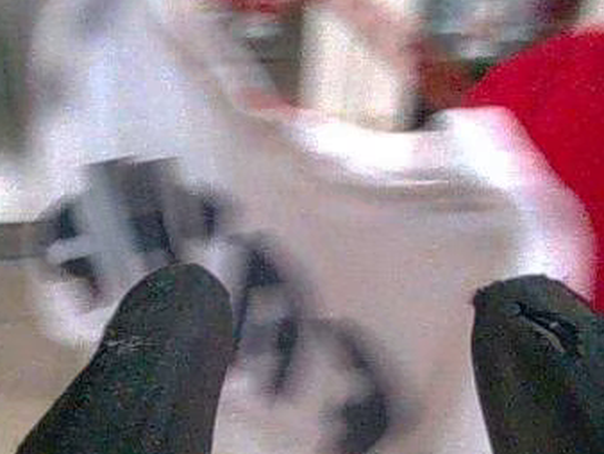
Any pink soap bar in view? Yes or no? no
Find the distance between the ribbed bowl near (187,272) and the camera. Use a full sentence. I can't see the ribbed bowl here.
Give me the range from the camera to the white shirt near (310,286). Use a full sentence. The white shirt near (310,286) lies at roughly 36.3 centimeters from the camera.
